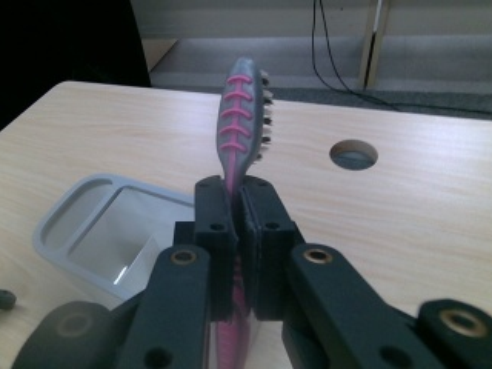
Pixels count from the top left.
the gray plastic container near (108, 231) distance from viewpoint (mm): 263
